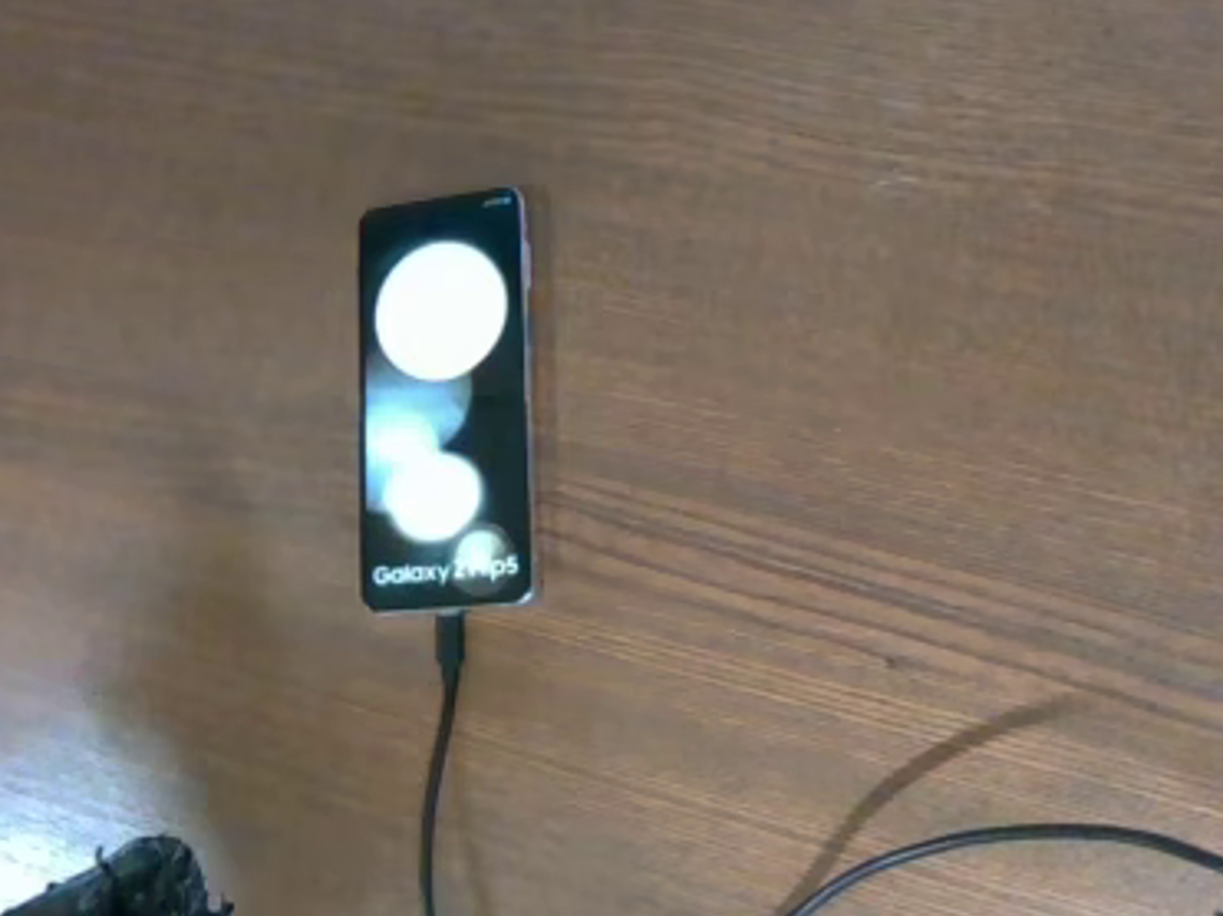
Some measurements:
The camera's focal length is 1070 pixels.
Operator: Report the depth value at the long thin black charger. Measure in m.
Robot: Around 0.351 metres.
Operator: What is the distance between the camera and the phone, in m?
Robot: Depth: 0.425 metres.
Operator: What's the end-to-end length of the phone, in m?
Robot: Approximately 0.164 metres.
